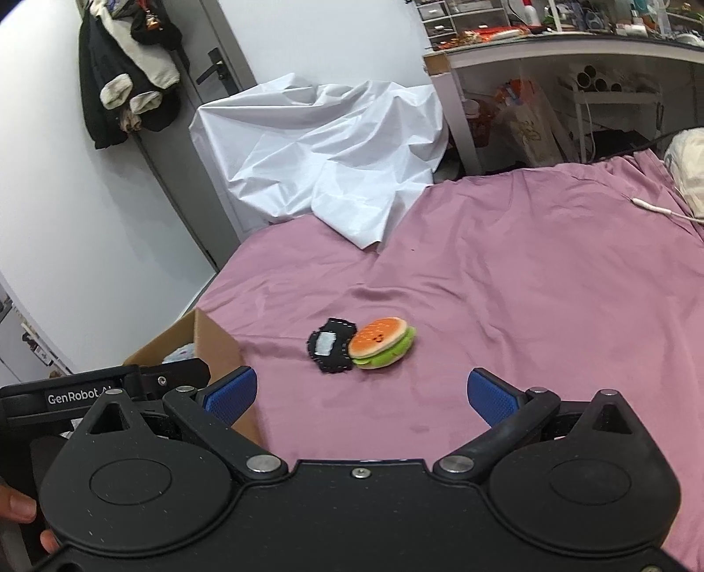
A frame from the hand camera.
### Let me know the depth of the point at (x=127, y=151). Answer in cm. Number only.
116.8

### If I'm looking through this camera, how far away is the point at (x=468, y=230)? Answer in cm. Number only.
39.5

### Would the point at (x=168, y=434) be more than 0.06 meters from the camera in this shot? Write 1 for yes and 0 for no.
1

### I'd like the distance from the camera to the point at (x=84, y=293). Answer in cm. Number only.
99.8

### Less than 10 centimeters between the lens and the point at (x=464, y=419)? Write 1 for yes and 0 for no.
0

